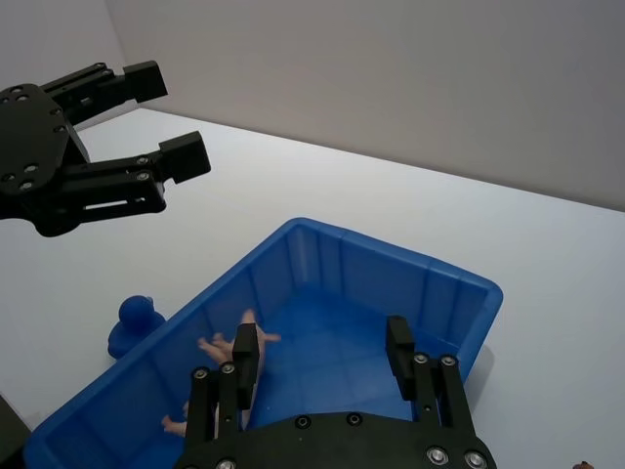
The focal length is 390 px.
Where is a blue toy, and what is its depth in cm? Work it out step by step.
Pixel: (140, 319)
Endpoints: (108, 340), (152, 304)
Span in pixels = sqrt((152 - 108)^2 + (340 - 304)^2) = 57 px
True span ≈ 4.4 cm
Depth = focal length * true span / span in pixels = 390 * 4.4 / 57 = 30.1 cm
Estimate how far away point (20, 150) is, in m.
0.160
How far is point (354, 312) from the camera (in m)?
0.335
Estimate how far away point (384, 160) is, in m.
0.547
